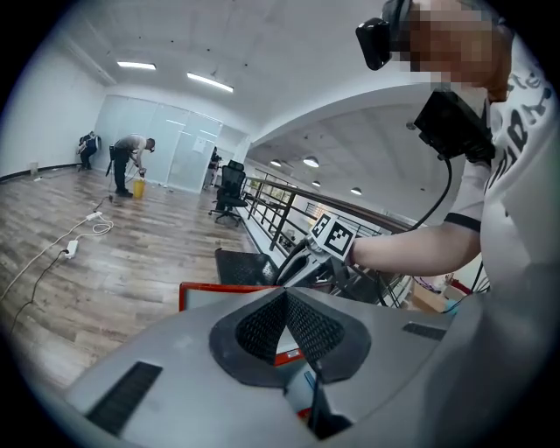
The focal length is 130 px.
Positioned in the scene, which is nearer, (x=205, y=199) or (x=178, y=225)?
(x=178, y=225)

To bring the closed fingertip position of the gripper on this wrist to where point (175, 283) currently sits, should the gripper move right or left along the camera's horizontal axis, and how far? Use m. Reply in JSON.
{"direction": "left", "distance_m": 0.841}

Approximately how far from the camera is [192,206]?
8.136 feet

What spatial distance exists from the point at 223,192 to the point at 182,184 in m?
2.236

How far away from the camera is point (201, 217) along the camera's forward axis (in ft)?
7.153

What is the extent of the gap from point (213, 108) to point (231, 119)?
693 millimetres

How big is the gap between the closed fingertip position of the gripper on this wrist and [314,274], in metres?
0.156

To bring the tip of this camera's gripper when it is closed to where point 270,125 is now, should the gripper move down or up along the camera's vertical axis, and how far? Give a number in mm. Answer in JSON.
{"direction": "up", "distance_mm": 2536}

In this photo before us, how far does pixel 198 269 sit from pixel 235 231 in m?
1.194

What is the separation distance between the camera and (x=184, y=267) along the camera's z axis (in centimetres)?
100.2

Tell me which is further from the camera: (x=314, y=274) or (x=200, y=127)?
(x=200, y=127)

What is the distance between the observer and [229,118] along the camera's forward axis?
3450 millimetres

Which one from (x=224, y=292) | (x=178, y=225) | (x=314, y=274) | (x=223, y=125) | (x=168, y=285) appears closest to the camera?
(x=224, y=292)

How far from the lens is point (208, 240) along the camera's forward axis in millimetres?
1600

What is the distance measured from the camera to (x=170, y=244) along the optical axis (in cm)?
116.8

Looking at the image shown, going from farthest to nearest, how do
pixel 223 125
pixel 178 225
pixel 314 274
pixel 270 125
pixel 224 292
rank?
pixel 223 125
pixel 270 125
pixel 178 225
pixel 314 274
pixel 224 292

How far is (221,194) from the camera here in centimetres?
235.2

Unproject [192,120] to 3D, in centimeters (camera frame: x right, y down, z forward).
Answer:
(-270.4, -308.6, 287.1)

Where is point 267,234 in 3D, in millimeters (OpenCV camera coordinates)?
(-243, 166, 2003)

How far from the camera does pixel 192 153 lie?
326.8cm

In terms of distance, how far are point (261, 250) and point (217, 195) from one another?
1.410 metres

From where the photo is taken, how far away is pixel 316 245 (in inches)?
10.78

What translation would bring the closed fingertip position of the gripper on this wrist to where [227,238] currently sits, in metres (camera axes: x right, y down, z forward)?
(-0.828, 0.160, 1.767)

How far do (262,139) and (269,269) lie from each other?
3.599 m

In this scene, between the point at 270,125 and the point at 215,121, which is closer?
the point at 270,125

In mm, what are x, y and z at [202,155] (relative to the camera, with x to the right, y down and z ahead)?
(-2494, -2132, 3468)

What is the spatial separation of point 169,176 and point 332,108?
173.49 inches
